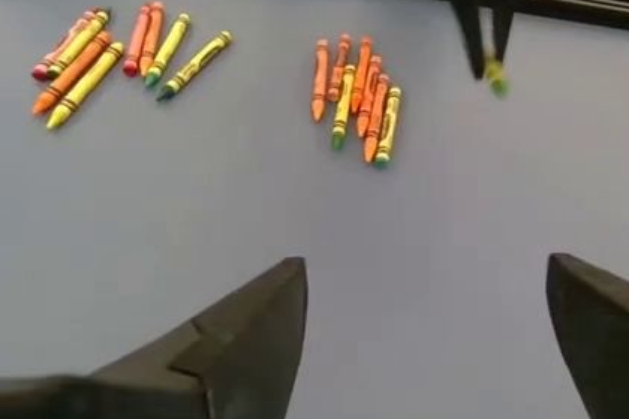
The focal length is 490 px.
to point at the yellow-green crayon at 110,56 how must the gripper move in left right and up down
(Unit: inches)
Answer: Left 8.1 in, up 1.2 in
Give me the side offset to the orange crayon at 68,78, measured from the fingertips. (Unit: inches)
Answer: Left 8.8 in
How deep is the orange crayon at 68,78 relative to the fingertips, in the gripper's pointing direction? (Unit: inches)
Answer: 9.5 in
